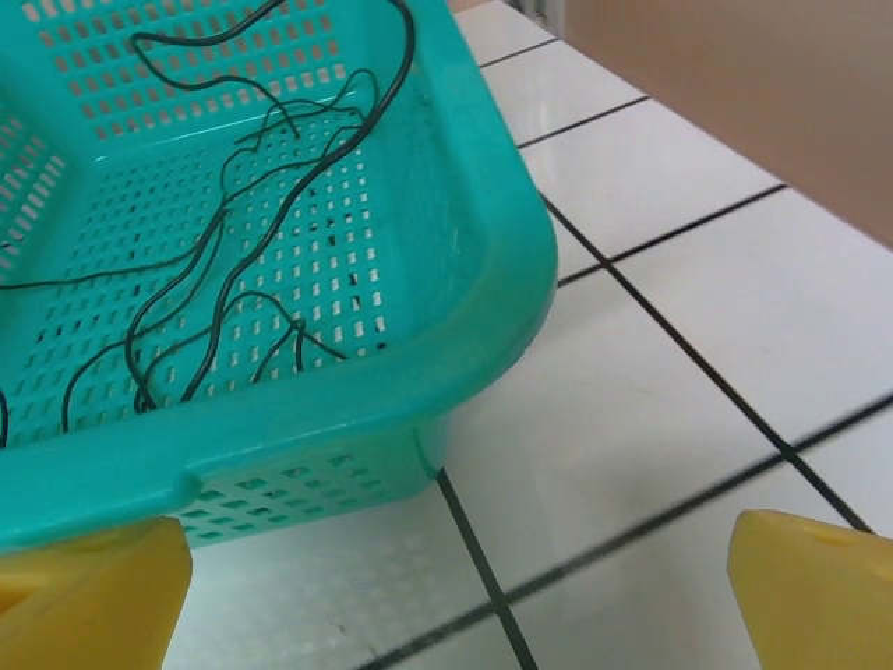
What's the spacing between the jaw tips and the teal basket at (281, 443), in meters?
Something like 0.034 m.

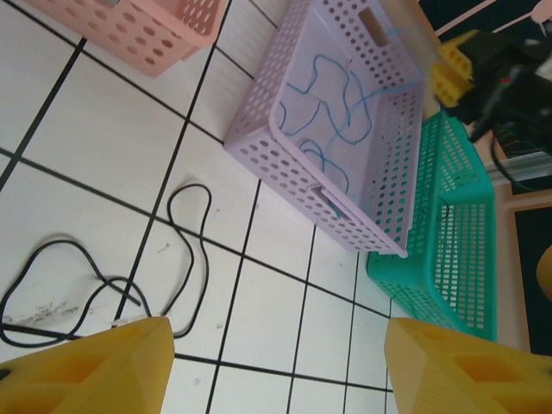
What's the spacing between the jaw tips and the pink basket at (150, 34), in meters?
Something like 0.237 m.

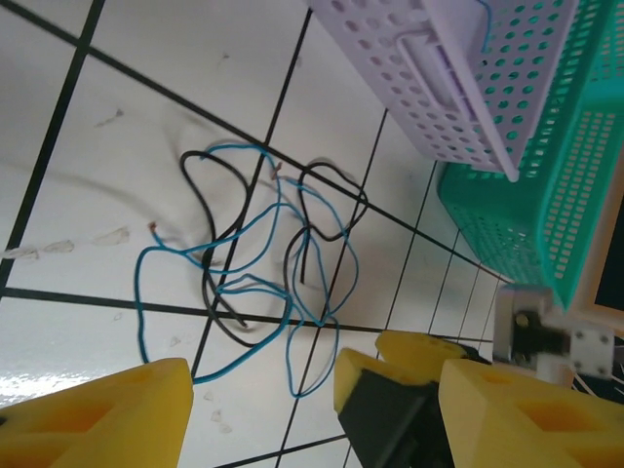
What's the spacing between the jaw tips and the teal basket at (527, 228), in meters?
Something like 0.268 m.

